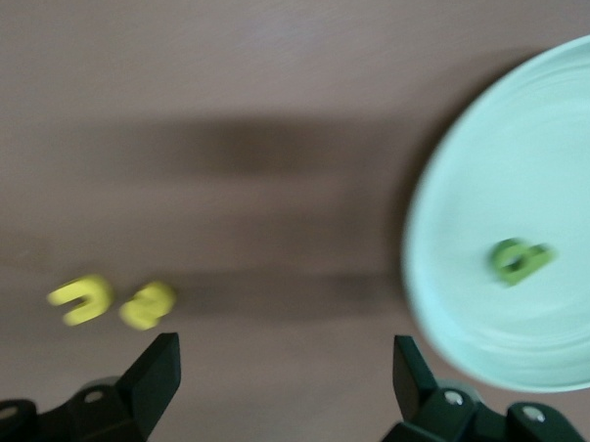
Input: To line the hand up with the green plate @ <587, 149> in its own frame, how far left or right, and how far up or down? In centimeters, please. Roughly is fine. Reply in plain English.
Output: The sideways and vertical offset from the gripper's axis to the green plate @ <587, 149> is 16 cm to the right and 9 cm up.
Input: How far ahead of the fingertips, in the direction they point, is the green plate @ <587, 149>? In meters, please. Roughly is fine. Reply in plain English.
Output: In the pointing direction, the distance still to close between the jaws and the green plate @ <587, 149> is 0.05 m.
